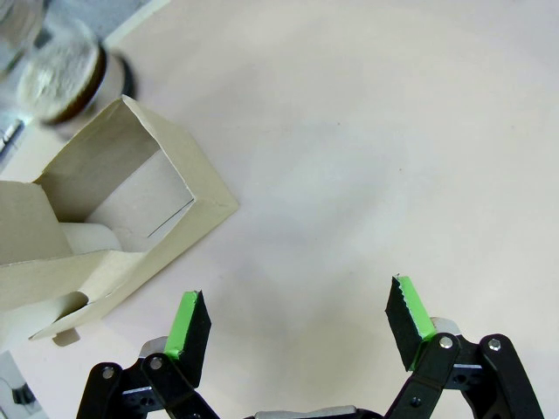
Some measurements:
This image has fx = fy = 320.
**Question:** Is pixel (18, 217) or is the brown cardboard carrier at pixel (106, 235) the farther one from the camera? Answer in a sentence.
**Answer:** The more distant is the brown cardboard carrier at pixel (106, 235).

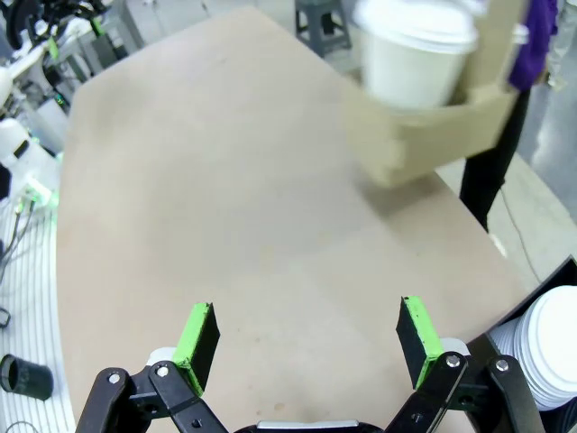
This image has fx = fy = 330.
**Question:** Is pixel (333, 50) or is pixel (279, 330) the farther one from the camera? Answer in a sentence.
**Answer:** The more distant is pixel (333, 50).

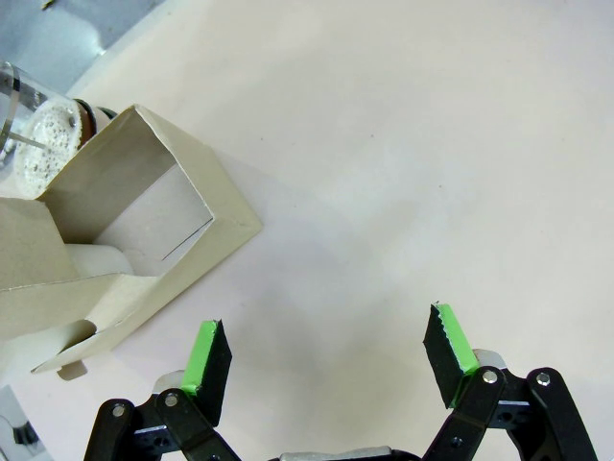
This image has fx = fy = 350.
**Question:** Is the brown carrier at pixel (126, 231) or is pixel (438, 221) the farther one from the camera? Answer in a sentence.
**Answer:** The more distant is the brown carrier at pixel (126, 231).

